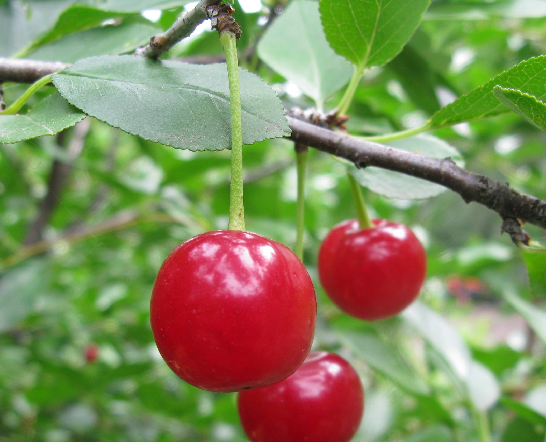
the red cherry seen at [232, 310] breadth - 20 millimeters.
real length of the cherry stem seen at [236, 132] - 26 millimeters.
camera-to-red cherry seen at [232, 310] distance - 88 millimeters.
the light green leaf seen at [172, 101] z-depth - 99 millimeters.
